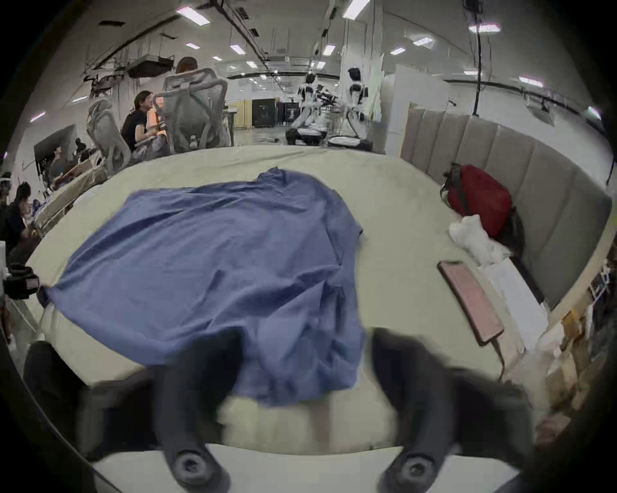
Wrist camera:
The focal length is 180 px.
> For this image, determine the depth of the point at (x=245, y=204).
around 14.4 in
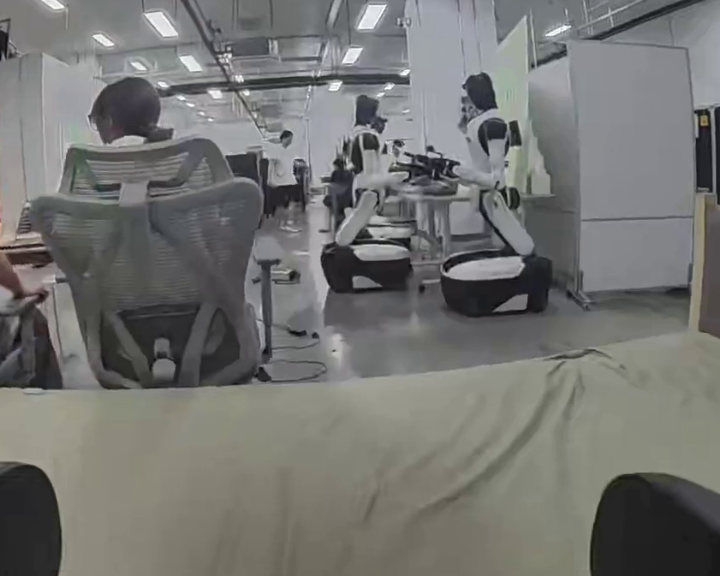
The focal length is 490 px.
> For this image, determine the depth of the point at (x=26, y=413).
around 33.8 in
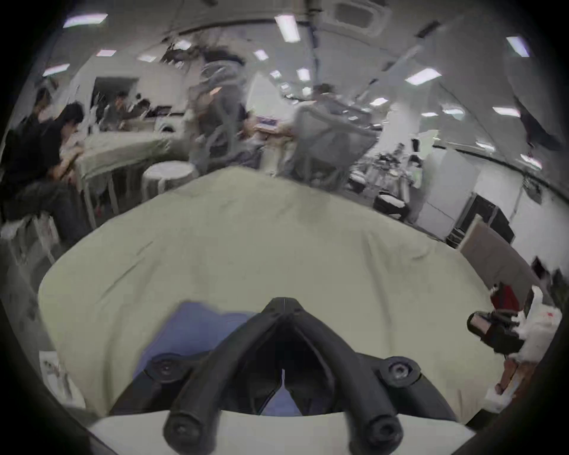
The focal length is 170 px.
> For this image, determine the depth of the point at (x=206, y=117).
around 35.5 in
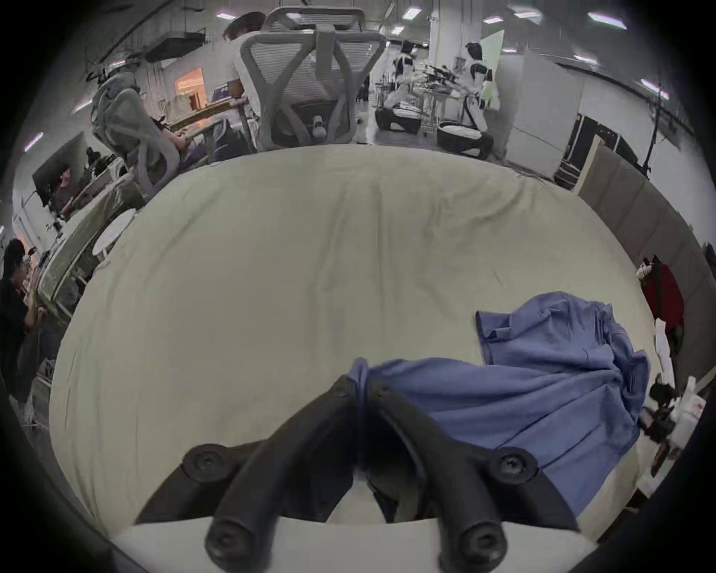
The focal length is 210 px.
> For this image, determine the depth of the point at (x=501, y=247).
around 12.7 in
